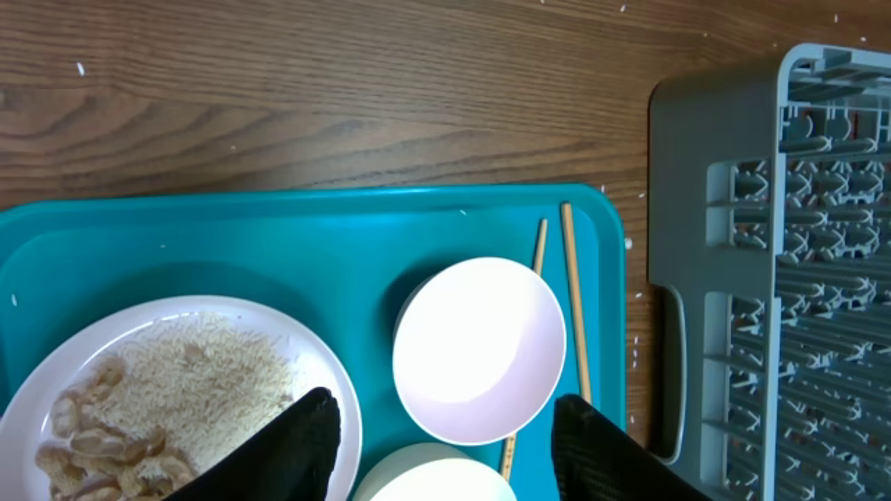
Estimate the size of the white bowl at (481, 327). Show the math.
Actual size ≈ 11.8 cm
Edges: (479, 259), (479, 444)
Size in pixels = 444 - 259 = 185 px
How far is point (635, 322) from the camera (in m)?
0.387
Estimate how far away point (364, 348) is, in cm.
30.5
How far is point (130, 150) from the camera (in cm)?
25.3
